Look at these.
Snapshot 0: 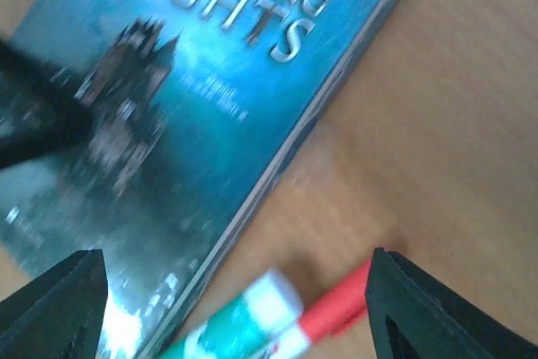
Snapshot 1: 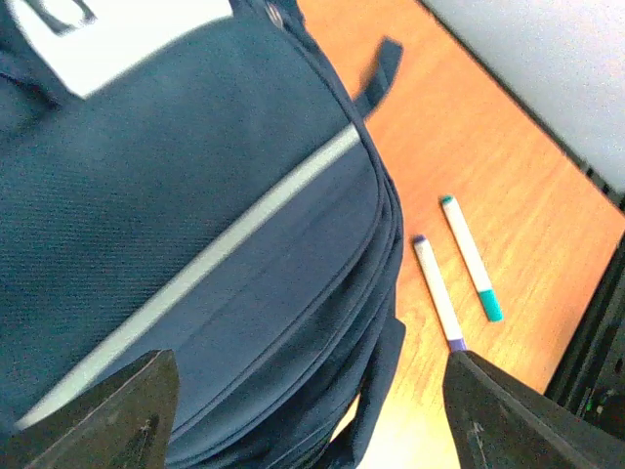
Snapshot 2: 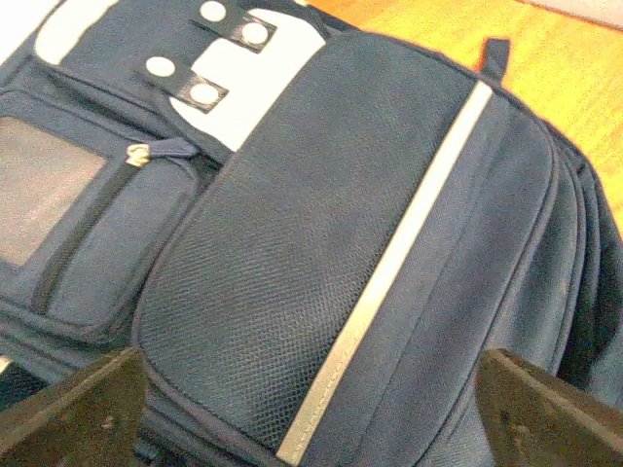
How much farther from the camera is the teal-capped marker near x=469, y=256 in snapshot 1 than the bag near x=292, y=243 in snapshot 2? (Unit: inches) 6.5 in
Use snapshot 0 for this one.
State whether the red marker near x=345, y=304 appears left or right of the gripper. right
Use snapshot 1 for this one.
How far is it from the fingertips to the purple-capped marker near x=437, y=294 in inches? 10.2 in
